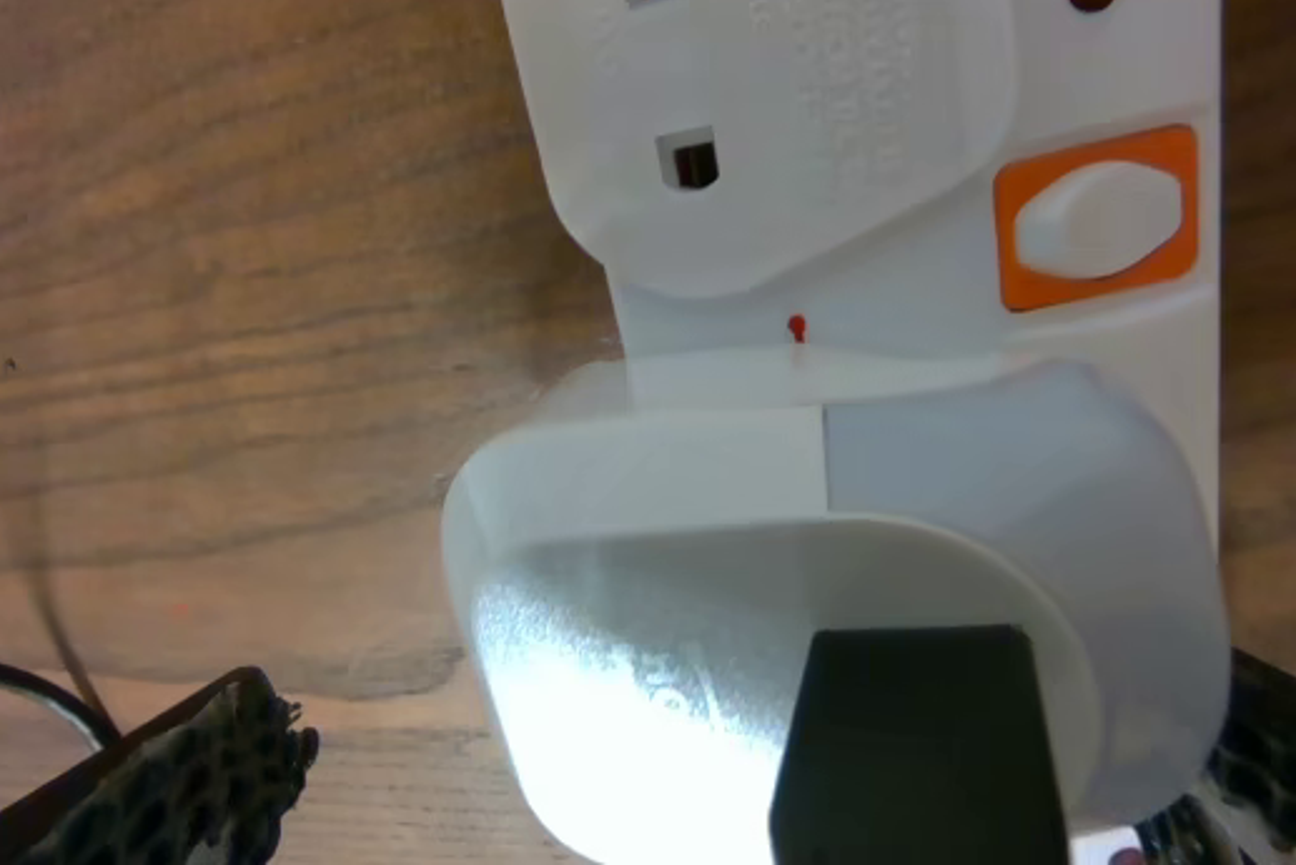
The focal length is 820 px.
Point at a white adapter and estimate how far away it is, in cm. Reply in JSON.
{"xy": [883, 151], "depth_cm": 7.7}
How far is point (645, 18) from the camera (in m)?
0.08
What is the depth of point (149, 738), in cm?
7.5
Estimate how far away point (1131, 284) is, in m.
0.08
